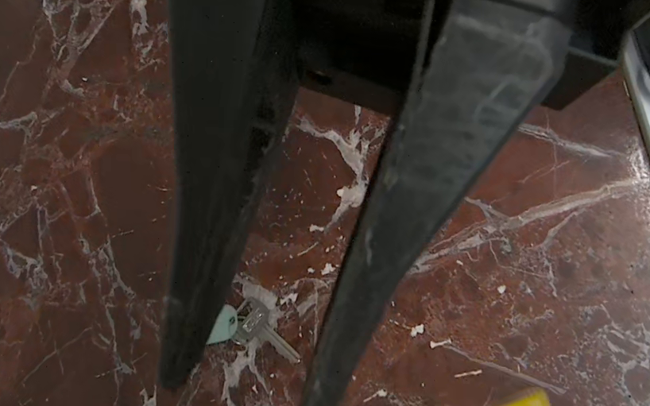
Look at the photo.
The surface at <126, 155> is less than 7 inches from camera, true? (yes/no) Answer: no
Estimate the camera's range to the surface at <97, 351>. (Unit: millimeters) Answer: approx. 394 millimeters
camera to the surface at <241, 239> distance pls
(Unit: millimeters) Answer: approx. 116 millimeters
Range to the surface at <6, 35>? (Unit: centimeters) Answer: approx. 52.5 centimeters
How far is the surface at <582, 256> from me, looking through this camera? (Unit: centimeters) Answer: approx. 32.9 centimeters
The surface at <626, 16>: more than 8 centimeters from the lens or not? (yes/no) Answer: yes
